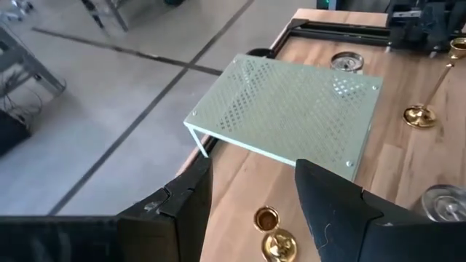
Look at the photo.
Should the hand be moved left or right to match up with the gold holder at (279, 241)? right
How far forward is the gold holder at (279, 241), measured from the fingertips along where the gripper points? roughly 9.9 in
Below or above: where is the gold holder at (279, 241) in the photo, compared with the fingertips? below
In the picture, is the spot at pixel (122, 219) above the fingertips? no
